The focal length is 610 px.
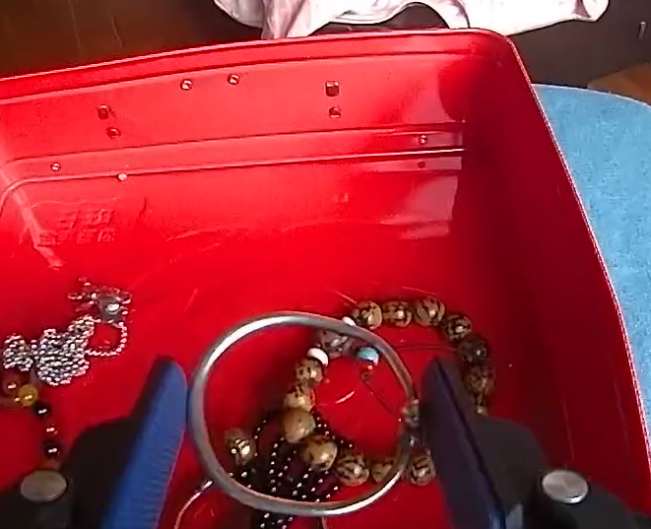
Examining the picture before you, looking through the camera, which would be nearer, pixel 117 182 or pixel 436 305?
pixel 436 305

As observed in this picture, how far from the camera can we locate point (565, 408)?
0.173m

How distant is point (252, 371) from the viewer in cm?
21.9

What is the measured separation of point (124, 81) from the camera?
23.8 cm

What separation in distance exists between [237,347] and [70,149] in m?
0.130

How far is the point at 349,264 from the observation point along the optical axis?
0.244 metres

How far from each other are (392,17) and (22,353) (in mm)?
722

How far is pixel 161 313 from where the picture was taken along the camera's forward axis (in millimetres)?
236

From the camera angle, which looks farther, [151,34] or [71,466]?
[151,34]

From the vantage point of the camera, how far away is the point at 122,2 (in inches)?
58.95

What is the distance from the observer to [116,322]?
9.05 inches

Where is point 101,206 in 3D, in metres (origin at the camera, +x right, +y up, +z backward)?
(-0.106, 0.027, -0.272)

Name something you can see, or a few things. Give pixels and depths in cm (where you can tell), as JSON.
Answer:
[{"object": "brown speckled wooden bead bracelet", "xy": [422, 329]}, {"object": "shallow red plastic tray", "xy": [589, 270], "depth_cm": 15.9}, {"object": "plain silver metal bangle", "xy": [293, 418]}]

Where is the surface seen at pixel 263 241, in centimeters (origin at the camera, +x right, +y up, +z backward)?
(-2.6, 0.9, -25.4)

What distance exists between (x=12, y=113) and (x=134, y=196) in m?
0.071

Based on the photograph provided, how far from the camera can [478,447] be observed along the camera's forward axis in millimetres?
87

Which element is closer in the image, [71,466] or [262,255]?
[71,466]

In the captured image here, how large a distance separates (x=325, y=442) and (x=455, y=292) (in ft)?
0.280
